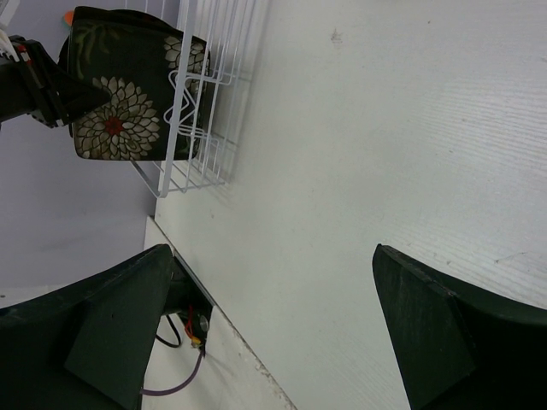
Operator: Say the depth of point 522,35.
A. 12.1 centimeters
B. 22.9 centimeters
Robot: B
Operator: Say the depth of the floral plate located at 120,111.
A. 49.4 centimeters
B. 80.1 centimeters
Robot: A
Operator: Say the depth of point 353,68.
A. 58.1 centimeters
B. 164.6 centimeters
C. 97.8 centimeters
D. 34.5 centimeters
Robot: D
Operator: Say the depth of point 71,221.
A. 118.6 centimeters
B. 77.5 centimeters
C. 181.7 centimeters
D. 278.3 centimeters
Robot: B
Operator: Say the depth of point 347,389.
A. 6.1 centimeters
B. 19.9 centimeters
C. 11.1 centimeters
D. 35.7 centimeters
Robot: D
